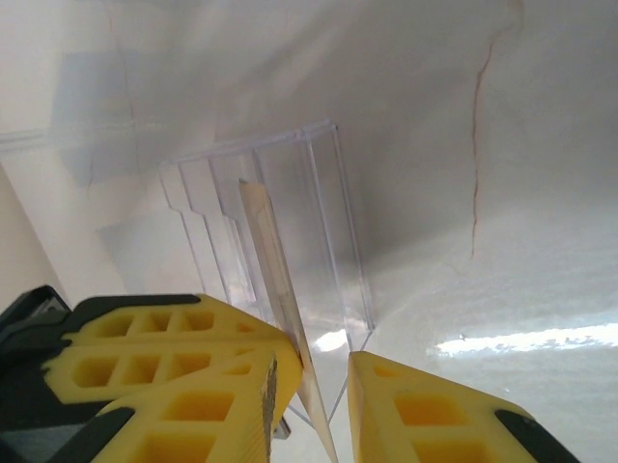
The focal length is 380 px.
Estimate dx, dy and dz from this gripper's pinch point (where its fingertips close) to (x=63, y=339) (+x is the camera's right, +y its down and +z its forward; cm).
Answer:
(-7.0, -0.3, 1.2)

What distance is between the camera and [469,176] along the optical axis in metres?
0.13

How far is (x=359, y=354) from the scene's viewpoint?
86 mm

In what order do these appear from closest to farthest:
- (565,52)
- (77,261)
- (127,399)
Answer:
(127,399)
(565,52)
(77,261)

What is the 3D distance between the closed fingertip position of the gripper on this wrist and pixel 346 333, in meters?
0.11

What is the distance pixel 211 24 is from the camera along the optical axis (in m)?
0.19

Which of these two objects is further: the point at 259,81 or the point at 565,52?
the point at 259,81

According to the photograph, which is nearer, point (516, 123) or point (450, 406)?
point (450, 406)

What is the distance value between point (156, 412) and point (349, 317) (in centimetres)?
14.2

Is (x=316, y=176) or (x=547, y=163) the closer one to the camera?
(x=547, y=163)

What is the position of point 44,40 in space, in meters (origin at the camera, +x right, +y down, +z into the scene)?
(-0.250, -0.182, 0.358)

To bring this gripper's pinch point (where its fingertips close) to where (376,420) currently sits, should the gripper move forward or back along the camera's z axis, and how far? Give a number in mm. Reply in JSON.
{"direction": "back", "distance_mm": 32}

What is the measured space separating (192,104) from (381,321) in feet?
0.54

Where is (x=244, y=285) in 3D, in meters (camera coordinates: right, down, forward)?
(-0.042, 0.037, 0.257)

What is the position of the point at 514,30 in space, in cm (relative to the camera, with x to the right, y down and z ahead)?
(5.9, -5.8, 10.7)

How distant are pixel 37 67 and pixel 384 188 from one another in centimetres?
43.2

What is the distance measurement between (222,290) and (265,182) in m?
0.11

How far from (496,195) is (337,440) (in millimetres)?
192

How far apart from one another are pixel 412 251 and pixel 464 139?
5.0cm

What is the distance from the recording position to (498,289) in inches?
5.36

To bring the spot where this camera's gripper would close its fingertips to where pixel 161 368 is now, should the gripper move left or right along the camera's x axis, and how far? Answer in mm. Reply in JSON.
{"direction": "left", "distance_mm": 39}

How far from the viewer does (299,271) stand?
0.21m

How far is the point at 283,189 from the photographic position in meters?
0.20

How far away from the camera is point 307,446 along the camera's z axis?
274 mm

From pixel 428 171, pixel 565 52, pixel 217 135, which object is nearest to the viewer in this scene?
pixel 565 52

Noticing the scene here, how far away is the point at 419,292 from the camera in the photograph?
0.16 metres

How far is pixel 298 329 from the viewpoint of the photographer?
11.0 centimetres
